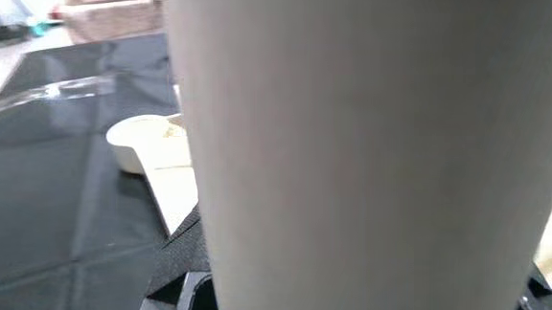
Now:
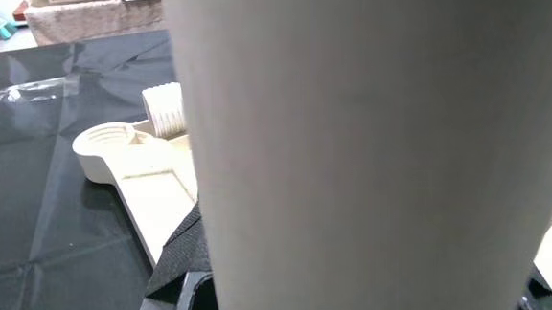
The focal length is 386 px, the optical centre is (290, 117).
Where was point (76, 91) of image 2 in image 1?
[111, 89]
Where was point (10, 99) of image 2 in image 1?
[48, 96]
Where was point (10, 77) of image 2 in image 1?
[47, 74]
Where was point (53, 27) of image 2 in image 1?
[86, 26]
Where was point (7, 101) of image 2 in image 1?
[45, 99]
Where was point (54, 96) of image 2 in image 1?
[90, 94]
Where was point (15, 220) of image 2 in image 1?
[56, 218]
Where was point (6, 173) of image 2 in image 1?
[46, 170]
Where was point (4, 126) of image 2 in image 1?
[43, 124]
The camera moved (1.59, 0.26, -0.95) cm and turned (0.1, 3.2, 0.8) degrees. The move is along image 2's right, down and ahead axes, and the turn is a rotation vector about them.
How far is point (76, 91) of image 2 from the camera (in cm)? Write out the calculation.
Same point in image 1: (111, 89)
Lens distortion: small
Without the rotation = (111, 89) rotated by (-0.1, -3.2, -0.8) degrees = (84, 92)
Shift in x = 84 - 76 = 8 px, too small to triangulate
Estimated depth ≈ 52.3 cm
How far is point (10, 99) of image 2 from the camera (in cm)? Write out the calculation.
Same point in image 1: (48, 96)
Lens distortion: small
Without the rotation = (48, 96) rotated by (-0.1, -3.2, -0.8) degrees = (17, 100)
Shift in x = 17 - 10 = 7 px, too small to triangulate
Estimated depth ≈ 51.0 cm
